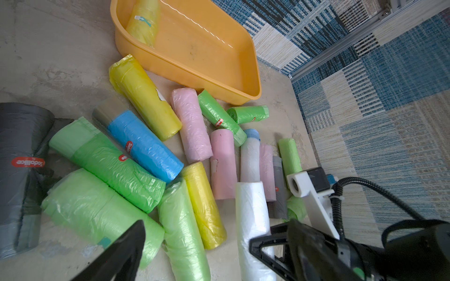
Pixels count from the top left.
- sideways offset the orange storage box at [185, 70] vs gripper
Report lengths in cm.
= 5.9 to the left
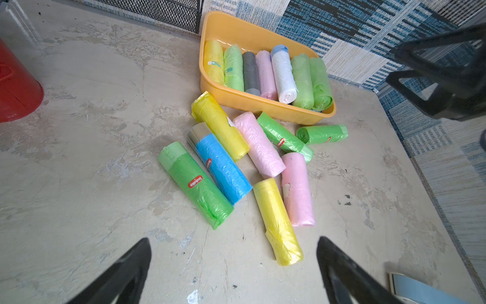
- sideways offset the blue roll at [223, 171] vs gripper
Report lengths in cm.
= 1.9 to the left
